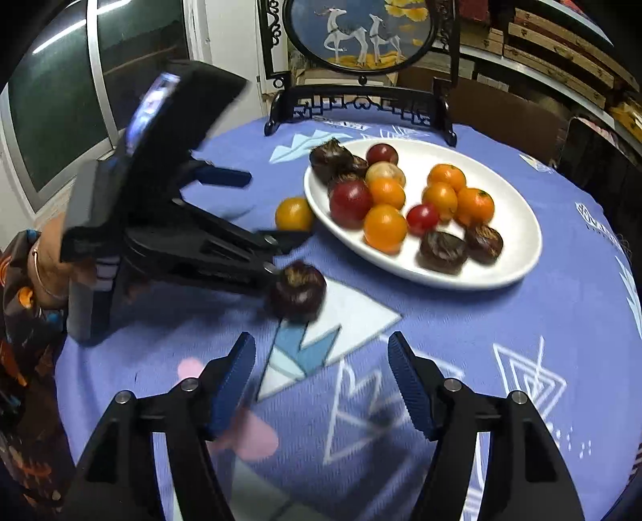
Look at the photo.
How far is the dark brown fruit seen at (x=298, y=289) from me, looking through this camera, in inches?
about 6.3 in

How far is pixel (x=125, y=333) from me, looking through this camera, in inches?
about 6.2 in

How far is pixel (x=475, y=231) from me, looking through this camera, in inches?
about 7.2 in

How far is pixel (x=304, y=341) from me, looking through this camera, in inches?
about 6.3 in

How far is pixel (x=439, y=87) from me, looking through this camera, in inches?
about 14.3 in

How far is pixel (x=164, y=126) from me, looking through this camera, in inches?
about 2.9 in

